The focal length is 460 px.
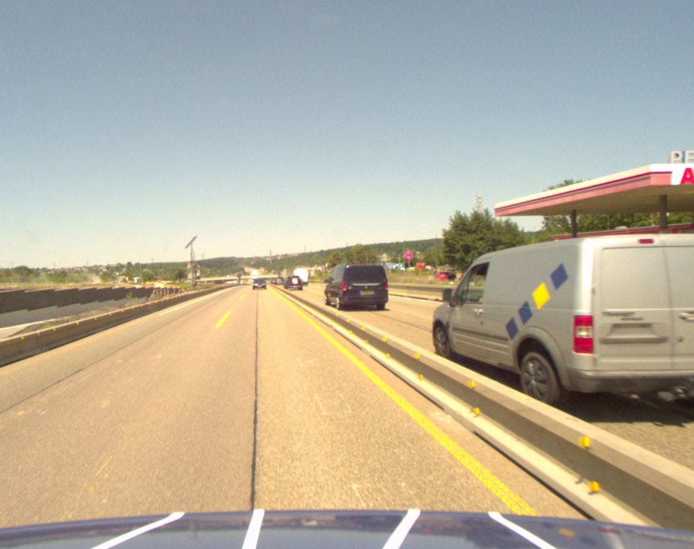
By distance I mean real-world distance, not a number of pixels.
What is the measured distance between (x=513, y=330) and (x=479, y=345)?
1025 millimetres

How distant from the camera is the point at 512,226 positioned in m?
64.7

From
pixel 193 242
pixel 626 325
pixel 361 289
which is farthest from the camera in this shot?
pixel 193 242

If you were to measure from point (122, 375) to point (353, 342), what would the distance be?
4.81 meters

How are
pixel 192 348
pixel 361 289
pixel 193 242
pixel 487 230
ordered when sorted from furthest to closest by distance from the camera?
1. pixel 487 230
2. pixel 193 242
3. pixel 361 289
4. pixel 192 348

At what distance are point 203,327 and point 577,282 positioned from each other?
1166cm

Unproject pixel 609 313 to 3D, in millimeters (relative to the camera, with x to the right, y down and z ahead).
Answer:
(2136, 334, 4419)

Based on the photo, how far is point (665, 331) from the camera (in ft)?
12.8

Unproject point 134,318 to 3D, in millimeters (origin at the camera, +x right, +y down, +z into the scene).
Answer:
(-8736, 1799, 17263)

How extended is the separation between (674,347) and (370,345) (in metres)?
5.34

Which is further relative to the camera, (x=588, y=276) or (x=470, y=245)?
(x=470, y=245)

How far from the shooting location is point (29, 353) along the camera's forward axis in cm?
894

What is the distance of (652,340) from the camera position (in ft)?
13.1

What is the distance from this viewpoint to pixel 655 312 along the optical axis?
13.0 ft

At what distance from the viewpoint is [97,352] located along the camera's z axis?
998cm

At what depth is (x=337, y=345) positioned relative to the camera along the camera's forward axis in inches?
410

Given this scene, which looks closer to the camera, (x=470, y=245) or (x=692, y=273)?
(x=692, y=273)

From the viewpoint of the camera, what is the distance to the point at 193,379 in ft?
23.2

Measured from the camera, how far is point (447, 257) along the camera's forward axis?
6521 centimetres

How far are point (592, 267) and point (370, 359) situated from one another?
14.4 feet

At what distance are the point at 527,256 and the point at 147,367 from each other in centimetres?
6139

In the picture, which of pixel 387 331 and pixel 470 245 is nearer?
pixel 387 331

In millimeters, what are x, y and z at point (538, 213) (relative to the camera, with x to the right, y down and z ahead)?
(11368, -3782, 31750)
